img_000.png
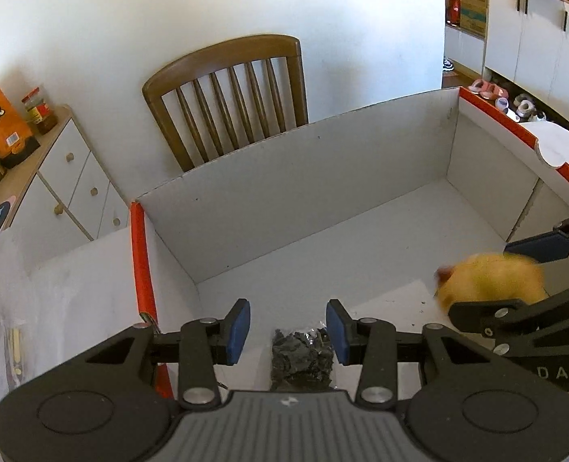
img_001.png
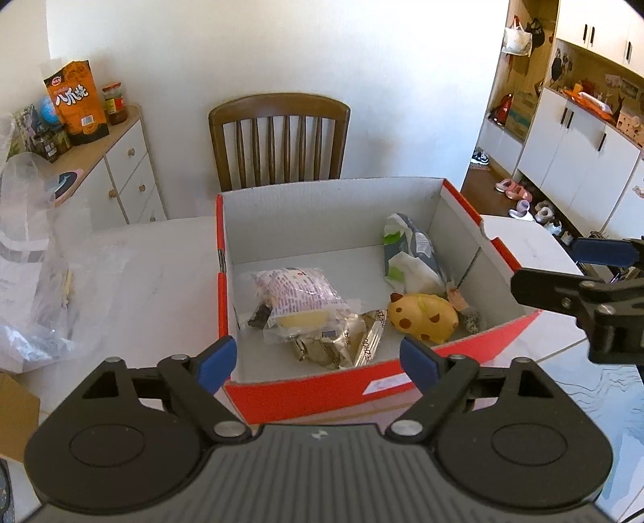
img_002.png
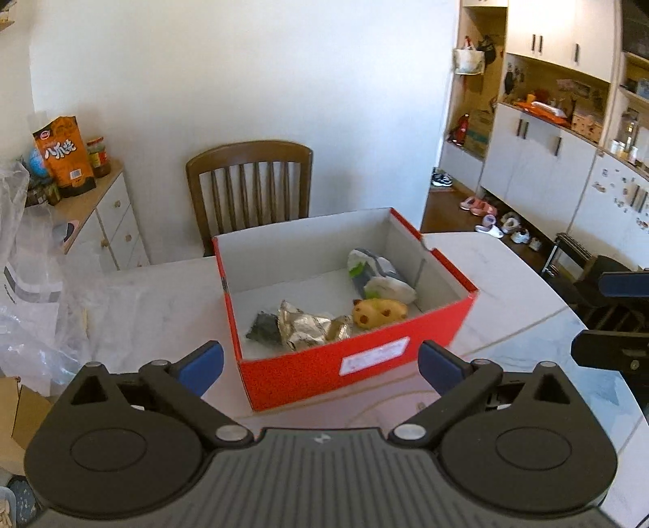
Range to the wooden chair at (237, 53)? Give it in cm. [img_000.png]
73.3 cm
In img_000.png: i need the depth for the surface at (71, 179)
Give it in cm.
64.5 cm
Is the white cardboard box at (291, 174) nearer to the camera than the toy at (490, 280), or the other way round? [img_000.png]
the toy
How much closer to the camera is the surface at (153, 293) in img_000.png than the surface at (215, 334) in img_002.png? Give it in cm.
25.3 cm
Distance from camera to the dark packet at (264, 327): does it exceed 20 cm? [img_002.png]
yes
